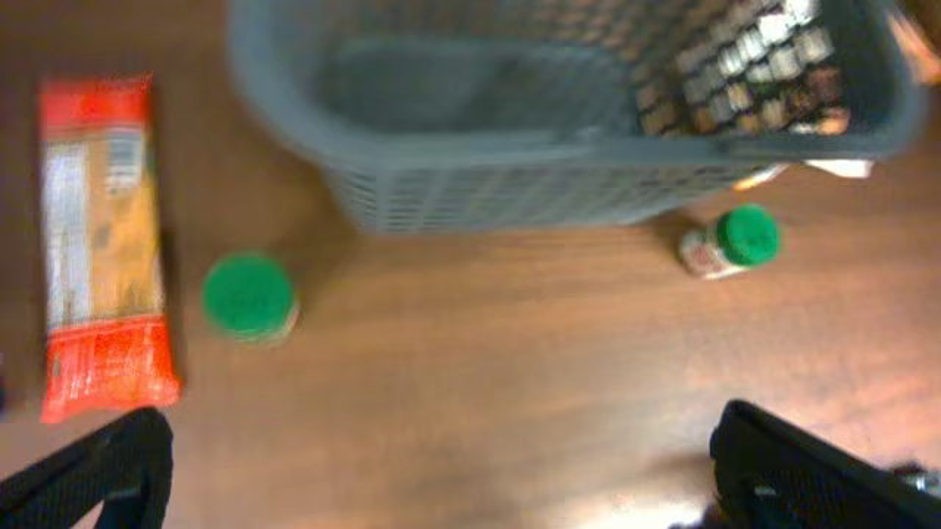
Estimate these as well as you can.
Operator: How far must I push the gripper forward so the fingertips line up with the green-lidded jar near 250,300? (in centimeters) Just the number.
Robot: 25.6
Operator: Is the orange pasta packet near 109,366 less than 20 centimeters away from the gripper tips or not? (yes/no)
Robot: no
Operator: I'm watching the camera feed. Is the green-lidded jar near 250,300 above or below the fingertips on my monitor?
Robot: above
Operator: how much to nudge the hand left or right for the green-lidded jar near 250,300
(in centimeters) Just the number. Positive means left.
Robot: 17.5
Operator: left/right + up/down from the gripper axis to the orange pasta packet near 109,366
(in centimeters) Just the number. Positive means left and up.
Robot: (30.0, -17.5)
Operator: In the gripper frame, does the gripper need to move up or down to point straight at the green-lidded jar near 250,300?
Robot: down
